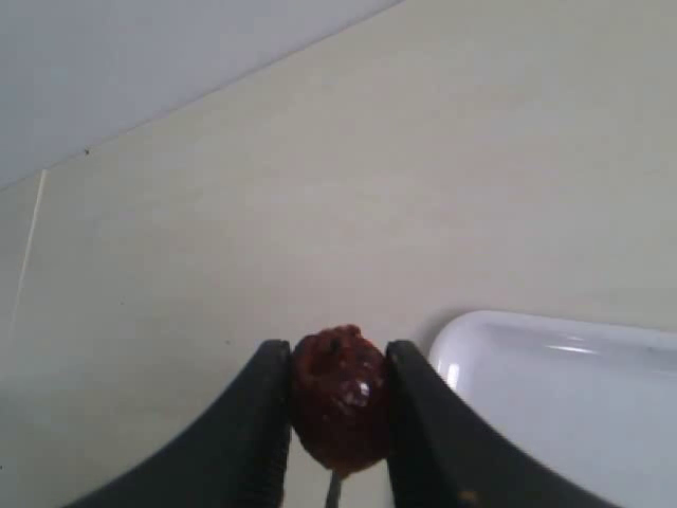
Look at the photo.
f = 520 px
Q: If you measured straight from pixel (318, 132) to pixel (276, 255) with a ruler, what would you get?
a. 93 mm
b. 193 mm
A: a
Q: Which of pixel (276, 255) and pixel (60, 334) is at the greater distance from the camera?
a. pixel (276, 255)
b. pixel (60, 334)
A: b
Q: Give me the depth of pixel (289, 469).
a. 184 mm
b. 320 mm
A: b
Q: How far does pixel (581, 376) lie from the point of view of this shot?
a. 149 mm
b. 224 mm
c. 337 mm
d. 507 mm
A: b
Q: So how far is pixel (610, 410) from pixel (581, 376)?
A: 17 mm.
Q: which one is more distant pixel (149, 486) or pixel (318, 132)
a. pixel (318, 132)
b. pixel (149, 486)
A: a
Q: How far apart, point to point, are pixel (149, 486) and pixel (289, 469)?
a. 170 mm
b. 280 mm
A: b
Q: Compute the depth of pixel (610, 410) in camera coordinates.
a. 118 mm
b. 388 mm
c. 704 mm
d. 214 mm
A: d
